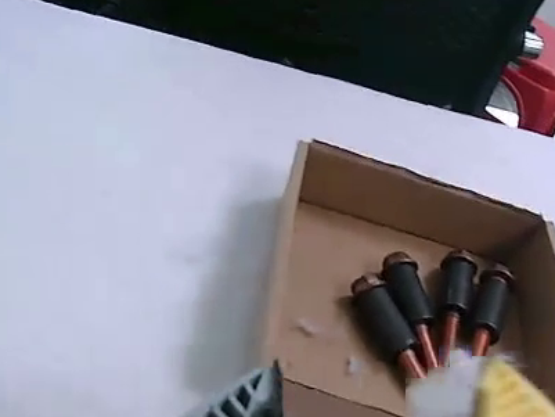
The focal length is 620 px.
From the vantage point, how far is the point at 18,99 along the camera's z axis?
1.295 ft

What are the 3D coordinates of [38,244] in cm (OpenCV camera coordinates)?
(-11.6, 1.8, 31.3)

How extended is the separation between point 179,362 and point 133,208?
0.10m

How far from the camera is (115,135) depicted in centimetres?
39.0

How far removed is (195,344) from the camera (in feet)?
0.95

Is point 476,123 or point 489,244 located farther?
point 476,123

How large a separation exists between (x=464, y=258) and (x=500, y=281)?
0.076 feet

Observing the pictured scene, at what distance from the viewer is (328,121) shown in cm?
45.9

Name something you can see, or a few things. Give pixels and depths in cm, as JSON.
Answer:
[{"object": "cardboard box", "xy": [332, 416], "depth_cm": 24.4}]

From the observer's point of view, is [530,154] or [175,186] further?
[530,154]

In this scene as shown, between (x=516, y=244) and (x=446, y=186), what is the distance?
58 mm

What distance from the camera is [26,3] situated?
47.9 centimetres

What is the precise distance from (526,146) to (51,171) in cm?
35.9

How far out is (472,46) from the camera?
2.552ft

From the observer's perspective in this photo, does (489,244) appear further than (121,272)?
Yes

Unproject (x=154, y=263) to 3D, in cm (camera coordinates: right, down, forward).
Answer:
(-6.2, 2.8, 32.0)

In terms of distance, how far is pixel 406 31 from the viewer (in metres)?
0.77

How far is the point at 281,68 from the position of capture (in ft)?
1.64
